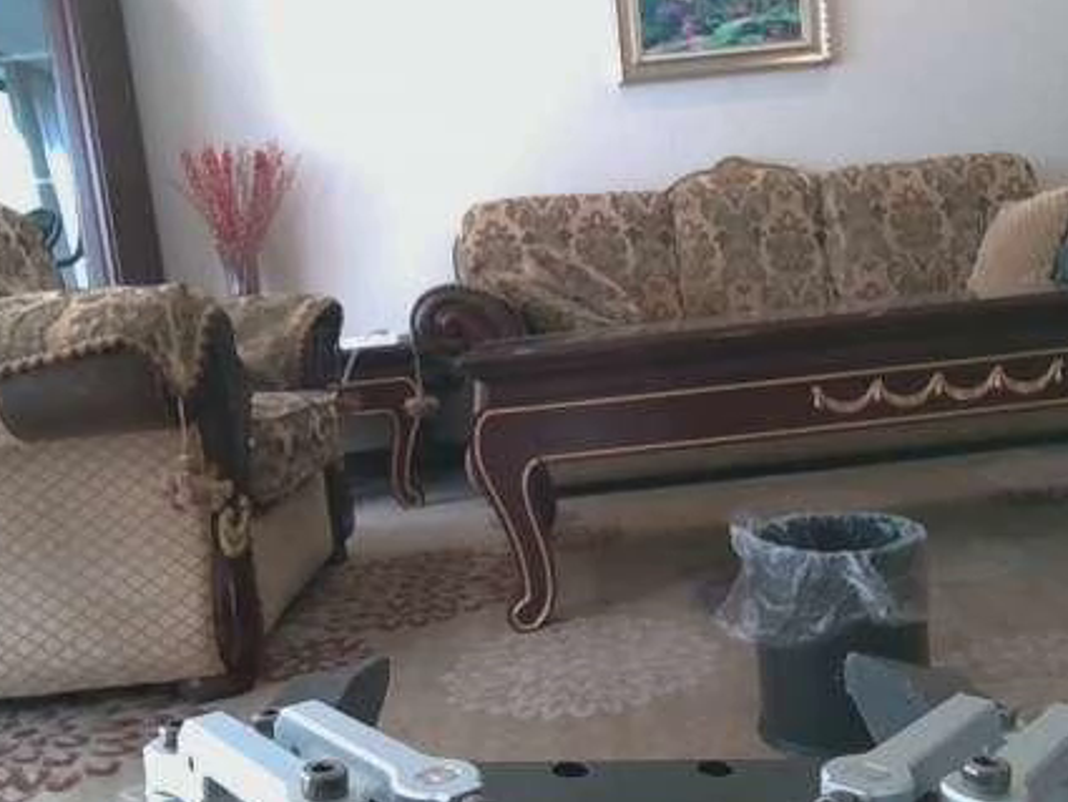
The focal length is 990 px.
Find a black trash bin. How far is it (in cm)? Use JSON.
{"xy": [830, 587], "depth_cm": 115.2}
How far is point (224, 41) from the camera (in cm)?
360.0
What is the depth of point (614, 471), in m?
2.850
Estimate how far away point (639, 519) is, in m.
2.587
